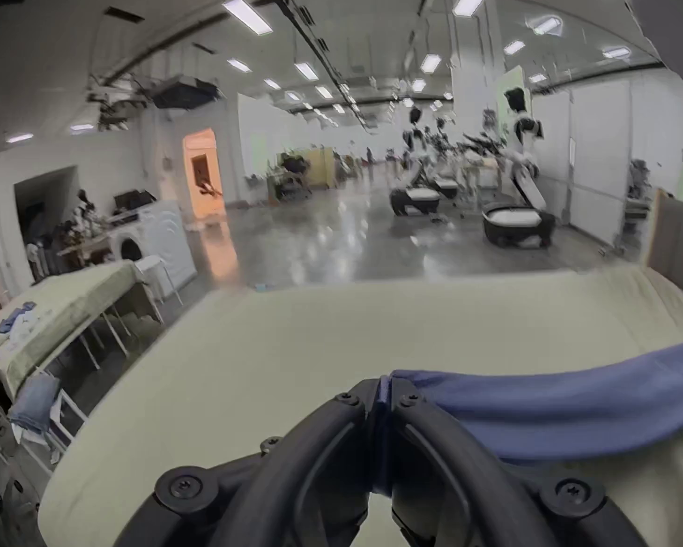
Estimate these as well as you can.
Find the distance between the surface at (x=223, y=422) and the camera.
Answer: approx. 466 millimetres
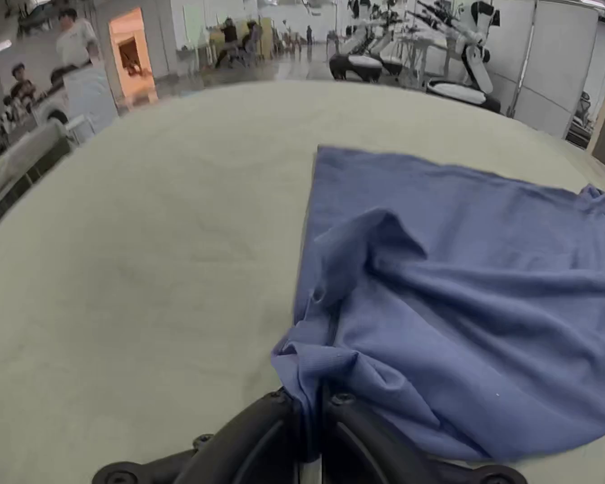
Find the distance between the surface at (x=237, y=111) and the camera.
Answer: approx. 480 millimetres
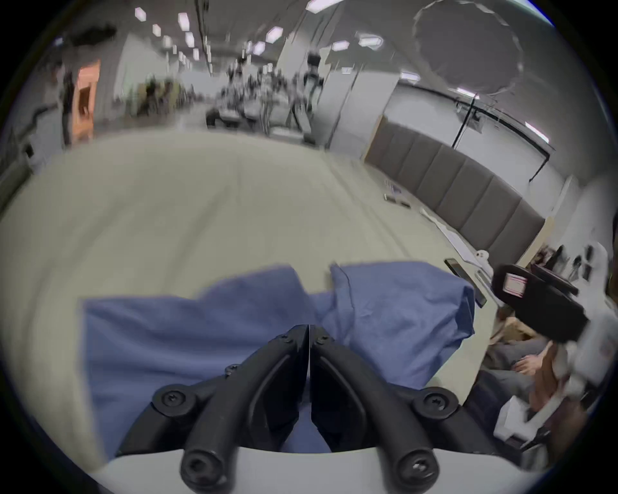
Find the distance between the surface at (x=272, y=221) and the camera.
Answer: approx. 240 millimetres
